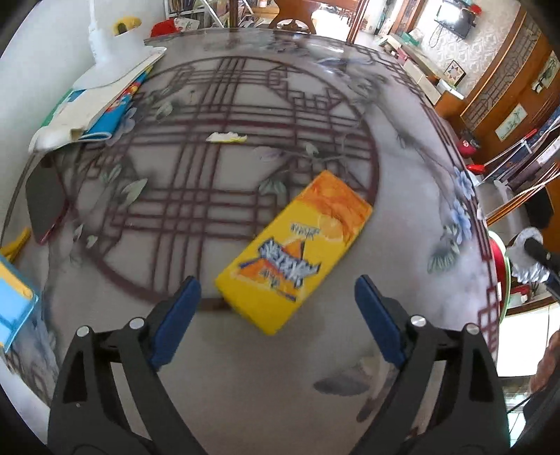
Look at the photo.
Depth to the small white scrap at pixel column 226, row 138, please.
0.236 metres

Depth to the patterned table at pixel column 245, row 378, please.
0.142 metres

Depth to the spot at column 321, row 401, please.
0.137 metres

Depth to the spot at column 198, row 364, please.
0.142 metres

